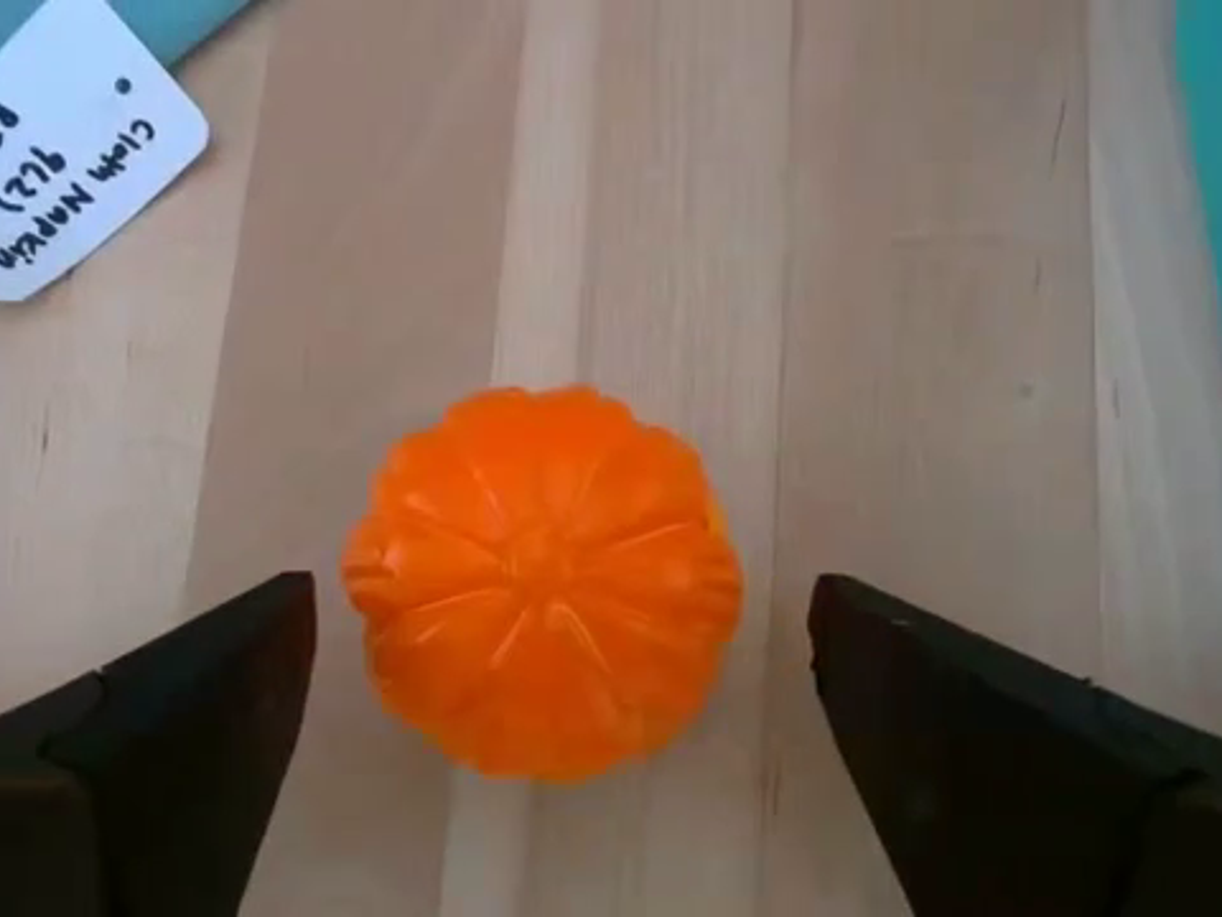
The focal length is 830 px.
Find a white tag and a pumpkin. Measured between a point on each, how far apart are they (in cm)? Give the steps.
White tag: pixel (44, 151), depth ≈ 14.4 cm
Pumpkin: pixel (543, 576), depth ≈ 9.3 cm
Difference in the image plane ≈ 10.8 cm
Depth difference = 14.4 − 9.3 = 5.1 cm
Straight-line distance = √(difference in the image plane² + depth difference²) = √(10.8² + 5.1²) = 11.9 cm
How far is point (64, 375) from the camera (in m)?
0.141
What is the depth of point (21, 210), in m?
0.143
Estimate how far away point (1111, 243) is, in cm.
12.9
